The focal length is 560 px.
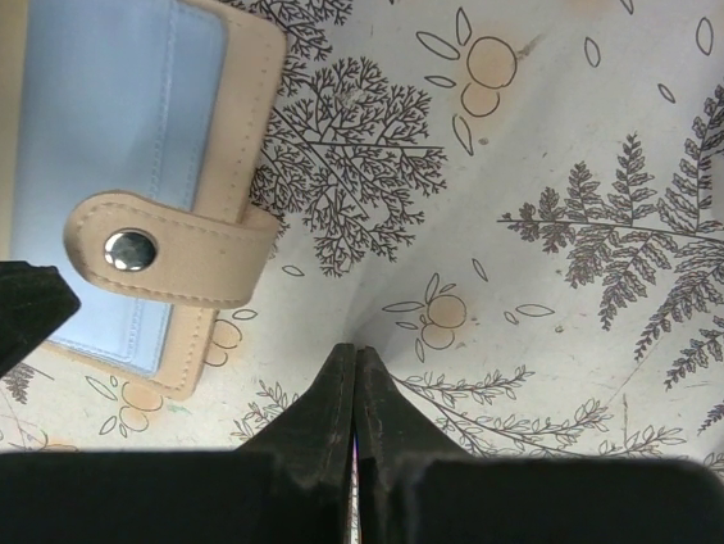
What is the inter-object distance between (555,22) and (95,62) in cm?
9.8

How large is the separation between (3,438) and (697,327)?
210 mm

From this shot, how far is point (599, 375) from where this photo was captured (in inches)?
5.77

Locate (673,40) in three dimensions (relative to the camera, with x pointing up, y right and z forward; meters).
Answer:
(0.047, 0.063, 0.114)

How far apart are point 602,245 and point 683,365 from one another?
4.1 centimetres

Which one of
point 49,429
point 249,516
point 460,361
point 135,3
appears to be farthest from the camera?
point 49,429

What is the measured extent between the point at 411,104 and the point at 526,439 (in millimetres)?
98

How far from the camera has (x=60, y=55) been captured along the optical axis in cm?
12.1

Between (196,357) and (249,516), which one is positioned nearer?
(249,516)

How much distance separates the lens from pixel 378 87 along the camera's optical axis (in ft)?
0.404

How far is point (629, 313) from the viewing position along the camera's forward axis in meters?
0.138

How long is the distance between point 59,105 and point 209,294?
0.185 feet

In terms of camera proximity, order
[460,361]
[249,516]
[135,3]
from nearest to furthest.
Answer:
[249,516] < [135,3] < [460,361]

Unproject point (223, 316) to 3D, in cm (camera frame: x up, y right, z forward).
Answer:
(-1.2, -3.8, 15.1)

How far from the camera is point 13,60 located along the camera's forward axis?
0.121 meters

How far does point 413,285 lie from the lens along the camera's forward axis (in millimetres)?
141

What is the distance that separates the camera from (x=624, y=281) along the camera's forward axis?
135 millimetres

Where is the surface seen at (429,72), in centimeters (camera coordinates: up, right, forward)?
(4.3, 1.5, 12.1)

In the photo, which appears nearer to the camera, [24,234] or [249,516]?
[249,516]

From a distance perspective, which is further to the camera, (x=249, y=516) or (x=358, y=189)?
(x=358, y=189)

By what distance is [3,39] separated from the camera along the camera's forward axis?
120 mm

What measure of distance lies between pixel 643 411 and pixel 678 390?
0.010 metres

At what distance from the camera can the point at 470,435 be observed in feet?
0.521
